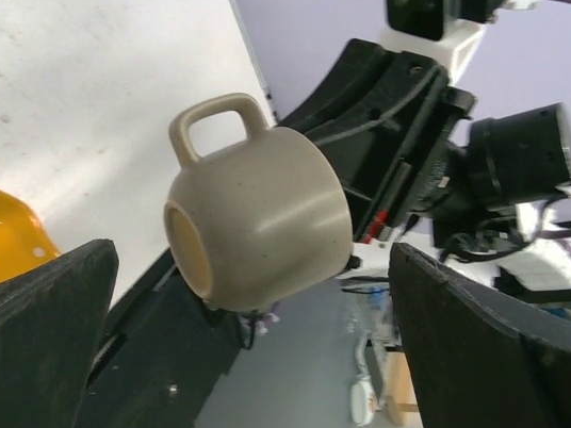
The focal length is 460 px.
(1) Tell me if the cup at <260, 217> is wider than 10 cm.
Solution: no
